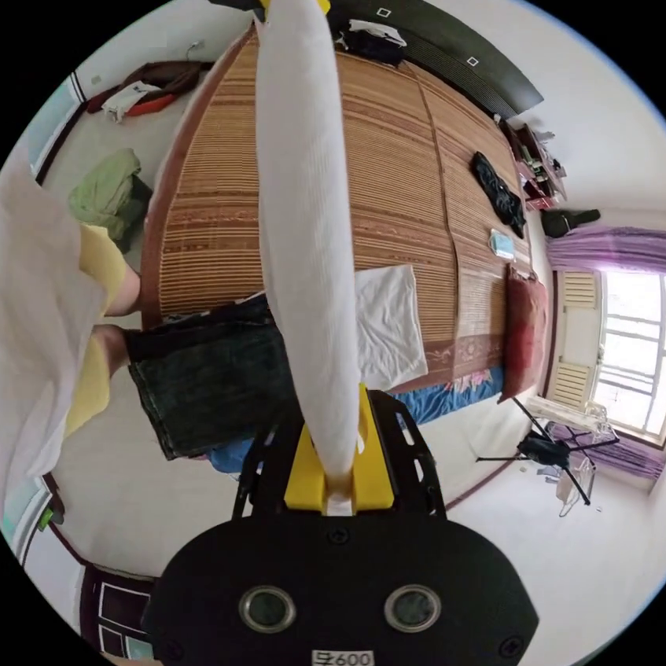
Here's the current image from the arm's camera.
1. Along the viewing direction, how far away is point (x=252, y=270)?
around 594 mm
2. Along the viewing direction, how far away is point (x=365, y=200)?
around 711 mm
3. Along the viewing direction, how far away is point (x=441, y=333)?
around 827 mm
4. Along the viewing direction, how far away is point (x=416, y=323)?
around 772 mm
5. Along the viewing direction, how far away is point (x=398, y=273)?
around 741 mm
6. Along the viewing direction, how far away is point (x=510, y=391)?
around 995 mm
